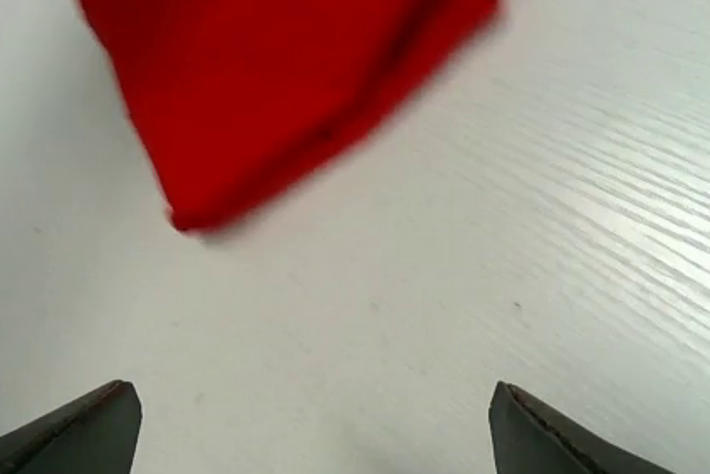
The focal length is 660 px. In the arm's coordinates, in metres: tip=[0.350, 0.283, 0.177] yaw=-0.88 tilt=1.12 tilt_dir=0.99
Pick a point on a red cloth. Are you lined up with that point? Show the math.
Red cloth: at (264, 37)
Going straight down, the gripper lands at: (516, 413)
Gap right in the image ≈ -0.123 m
Gap up in the image ≈ 0.201 m
Image right, in the arm's axes = (cos(yaw), sin(yaw)) = (cos(-0.88), sin(-0.88)) = (0.637, -0.771)
Image up, in the arm's axes = (-sin(yaw), cos(yaw)) = (0.771, 0.637)
Move = gap right * image right + gap up * image up = -0.123 * (0.637, -0.771) + 0.201 * (0.771, 0.637) = (0.077, 0.223) m
Goal = tip + move = (0.350, 0.283) + (0.077, 0.223) = (0.427, 0.506) m
Distance to move = sqrt(0.077^2 + 0.223^2) = 0.236 m
Lined up (within 0.02 m)? 0.236 >= 0.02, so no
